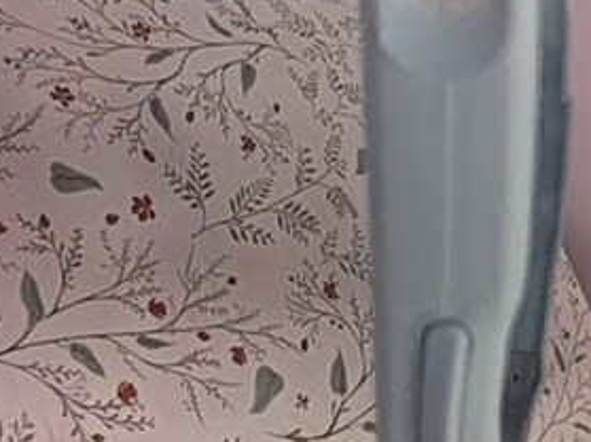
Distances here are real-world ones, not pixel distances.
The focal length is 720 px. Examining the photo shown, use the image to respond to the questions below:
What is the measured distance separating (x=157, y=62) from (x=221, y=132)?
0.064 m

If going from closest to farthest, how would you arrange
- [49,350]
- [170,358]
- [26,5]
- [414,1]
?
[414,1] → [49,350] → [170,358] → [26,5]

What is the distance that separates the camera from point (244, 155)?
48.9 centimetres

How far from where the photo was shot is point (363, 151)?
572mm

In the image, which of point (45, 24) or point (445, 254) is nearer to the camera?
point (445, 254)

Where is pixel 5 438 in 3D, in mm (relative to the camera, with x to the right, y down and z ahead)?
(-134, 101, 307)

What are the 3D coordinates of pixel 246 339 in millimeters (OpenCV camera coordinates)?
(-29, 70, 424)

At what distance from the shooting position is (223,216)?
0.454m

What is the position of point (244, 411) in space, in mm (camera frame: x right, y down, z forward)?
(-30, 107, 401)

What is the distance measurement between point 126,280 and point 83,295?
28 mm

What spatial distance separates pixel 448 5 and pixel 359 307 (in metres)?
0.465

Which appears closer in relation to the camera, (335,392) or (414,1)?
(414,1)

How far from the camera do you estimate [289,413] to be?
0.420 m

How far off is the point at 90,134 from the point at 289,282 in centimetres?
15.6

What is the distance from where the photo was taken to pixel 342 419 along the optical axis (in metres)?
0.442

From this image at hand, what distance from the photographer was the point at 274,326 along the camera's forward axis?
442 mm

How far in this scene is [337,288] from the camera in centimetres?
49.3

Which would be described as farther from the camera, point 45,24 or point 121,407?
point 45,24

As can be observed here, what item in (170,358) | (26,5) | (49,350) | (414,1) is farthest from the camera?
(26,5)

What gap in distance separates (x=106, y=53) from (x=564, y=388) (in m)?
0.481

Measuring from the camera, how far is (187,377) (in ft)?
1.265

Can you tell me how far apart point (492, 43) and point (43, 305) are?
0.341 metres

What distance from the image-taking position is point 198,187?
1.473 feet
